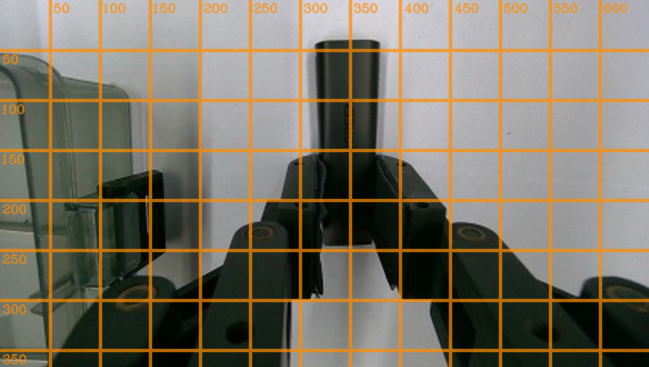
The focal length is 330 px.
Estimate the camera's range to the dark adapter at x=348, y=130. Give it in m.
approx. 0.088 metres
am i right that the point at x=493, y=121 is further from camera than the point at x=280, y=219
yes
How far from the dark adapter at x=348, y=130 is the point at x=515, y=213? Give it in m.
approx. 0.066 metres
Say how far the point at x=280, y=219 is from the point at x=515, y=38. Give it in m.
approx. 0.090 metres
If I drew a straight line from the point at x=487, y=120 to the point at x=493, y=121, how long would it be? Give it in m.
approx. 0.002 metres
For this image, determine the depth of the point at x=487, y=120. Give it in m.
approx. 0.105 metres
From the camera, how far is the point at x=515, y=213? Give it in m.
approx. 0.111 metres
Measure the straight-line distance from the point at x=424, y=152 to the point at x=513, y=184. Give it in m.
approx. 0.032 metres
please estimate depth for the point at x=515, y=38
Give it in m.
approx. 0.100 metres
